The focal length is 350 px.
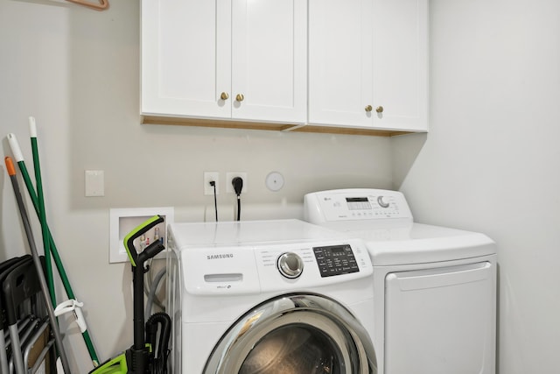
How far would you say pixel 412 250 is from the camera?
1.27 meters

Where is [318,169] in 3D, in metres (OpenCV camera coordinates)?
(0.22, -0.10, 2.00)

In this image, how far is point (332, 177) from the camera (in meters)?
2.03

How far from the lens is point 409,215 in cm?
191

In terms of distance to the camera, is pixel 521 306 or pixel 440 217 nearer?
pixel 521 306

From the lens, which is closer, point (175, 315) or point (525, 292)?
point (175, 315)

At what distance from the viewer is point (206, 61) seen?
1.42 m

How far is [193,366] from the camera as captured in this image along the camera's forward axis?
97 centimetres

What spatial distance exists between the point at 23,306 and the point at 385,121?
177cm

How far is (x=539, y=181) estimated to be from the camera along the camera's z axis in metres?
1.35

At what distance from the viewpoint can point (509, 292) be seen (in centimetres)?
147

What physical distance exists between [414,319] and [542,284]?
1.80 feet

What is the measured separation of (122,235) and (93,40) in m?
0.90

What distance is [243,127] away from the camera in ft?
5.99

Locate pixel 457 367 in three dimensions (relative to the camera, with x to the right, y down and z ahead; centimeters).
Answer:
(69, 70, 136)

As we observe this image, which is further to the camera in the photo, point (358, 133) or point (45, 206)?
point (358, 133)

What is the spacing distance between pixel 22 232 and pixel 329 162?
1530mm

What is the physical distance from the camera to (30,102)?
1.50 m

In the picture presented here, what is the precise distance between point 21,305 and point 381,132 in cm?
192

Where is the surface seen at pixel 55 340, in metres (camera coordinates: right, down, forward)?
(-0.91, 0.62, 1.40)

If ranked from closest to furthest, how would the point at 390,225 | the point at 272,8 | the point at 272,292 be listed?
the point at 272,292
the point at 272,8
the point at 390,225

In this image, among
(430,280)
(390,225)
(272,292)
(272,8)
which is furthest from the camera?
(390,225)

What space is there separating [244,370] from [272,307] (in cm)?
25
